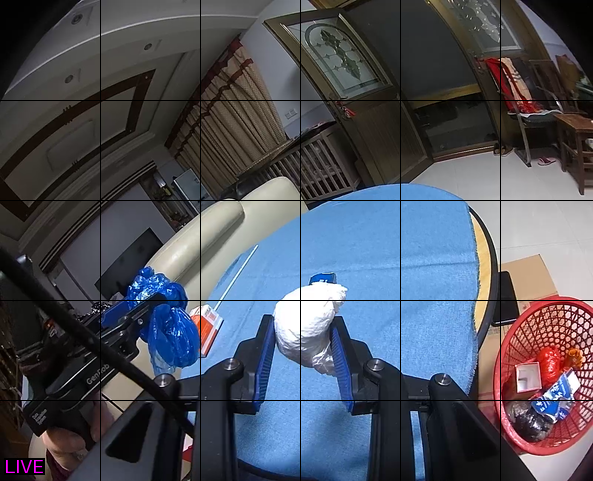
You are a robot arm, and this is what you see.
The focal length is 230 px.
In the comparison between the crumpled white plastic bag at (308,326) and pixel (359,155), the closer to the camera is the crumpled white plastic bag at (308,326).
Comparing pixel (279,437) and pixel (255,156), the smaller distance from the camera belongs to pixel (279,437).
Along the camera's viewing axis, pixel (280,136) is 275.5 centimetres out.
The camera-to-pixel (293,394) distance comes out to 29.8 centimetres.
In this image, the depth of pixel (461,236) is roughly 34.1 centimetres.
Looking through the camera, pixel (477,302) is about 23.5 centimetres away.
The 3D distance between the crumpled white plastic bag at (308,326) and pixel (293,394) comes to 25.7 centimetres.
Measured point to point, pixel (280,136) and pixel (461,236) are 296.8 centimetres apart.
